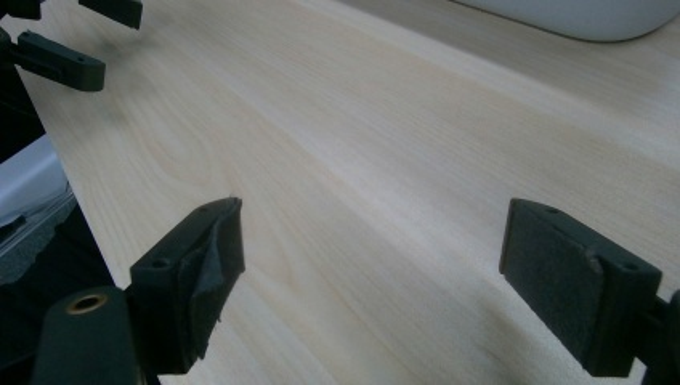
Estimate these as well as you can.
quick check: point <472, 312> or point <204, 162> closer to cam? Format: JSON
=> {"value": "point <472, 312>"}
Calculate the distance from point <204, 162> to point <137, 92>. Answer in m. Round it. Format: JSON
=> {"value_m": 0.10}
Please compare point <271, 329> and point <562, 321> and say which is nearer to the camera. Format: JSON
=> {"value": "point <562, 321>"}
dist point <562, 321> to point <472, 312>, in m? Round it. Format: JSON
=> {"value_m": 0.05}
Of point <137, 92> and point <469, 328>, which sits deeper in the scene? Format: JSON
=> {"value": "point <137, 92>"}
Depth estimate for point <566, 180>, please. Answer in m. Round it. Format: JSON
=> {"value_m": 0.14}
